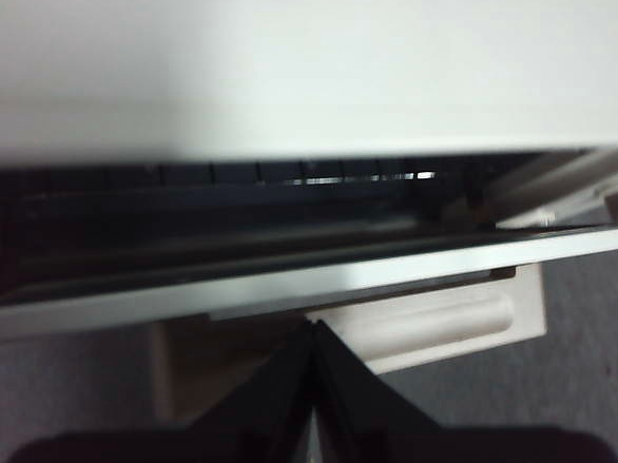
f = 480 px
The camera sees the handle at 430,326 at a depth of 7.0 inches.
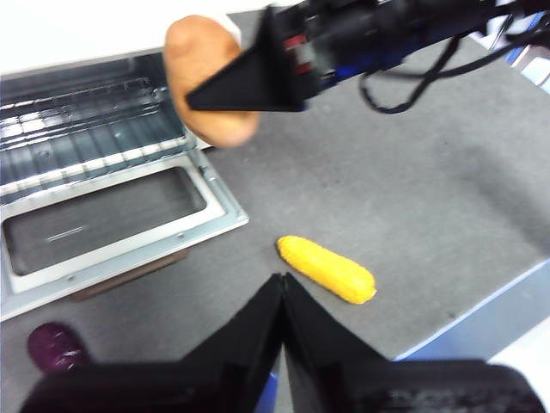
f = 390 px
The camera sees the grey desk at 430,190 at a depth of 25.0 inches.
